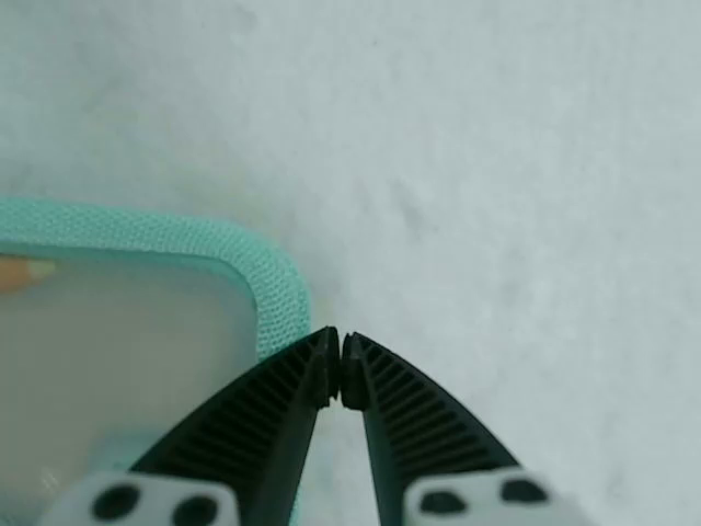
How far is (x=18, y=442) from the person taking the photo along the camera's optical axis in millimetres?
152

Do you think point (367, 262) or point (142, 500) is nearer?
point (142, 500)

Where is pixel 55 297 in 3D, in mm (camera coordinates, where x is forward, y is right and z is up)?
(138, -86, -10)

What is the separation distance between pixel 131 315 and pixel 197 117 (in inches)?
2.26

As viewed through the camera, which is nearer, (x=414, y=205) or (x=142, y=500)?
(x=142, y=500)

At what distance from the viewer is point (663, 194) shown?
0.435 feet

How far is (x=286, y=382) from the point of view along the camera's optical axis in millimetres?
108

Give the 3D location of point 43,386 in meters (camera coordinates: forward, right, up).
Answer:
(0.149, -0.096, -0.037)

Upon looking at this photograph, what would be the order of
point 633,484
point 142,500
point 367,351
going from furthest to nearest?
point 633,484 → point 367,351 → point 142,500

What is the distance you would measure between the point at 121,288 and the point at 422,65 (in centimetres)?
10.1

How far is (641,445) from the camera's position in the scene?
0.470 ft

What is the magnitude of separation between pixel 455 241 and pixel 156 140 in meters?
0.085

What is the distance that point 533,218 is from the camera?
13.4 cm

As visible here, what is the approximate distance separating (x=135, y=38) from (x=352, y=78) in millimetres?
57

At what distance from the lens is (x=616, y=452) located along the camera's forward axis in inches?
5.68

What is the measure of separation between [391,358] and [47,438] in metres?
0.113

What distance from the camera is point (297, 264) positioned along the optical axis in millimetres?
137

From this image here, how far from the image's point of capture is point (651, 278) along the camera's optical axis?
137 millimetres

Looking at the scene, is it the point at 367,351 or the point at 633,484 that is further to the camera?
the point at 633,484

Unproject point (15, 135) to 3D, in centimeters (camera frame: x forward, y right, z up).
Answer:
(13.6, -9.6, 3.5)

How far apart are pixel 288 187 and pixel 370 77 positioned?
0.117 feet

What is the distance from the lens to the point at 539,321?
14.2 centimetres

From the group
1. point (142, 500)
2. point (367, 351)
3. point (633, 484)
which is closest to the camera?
point (142, 500)
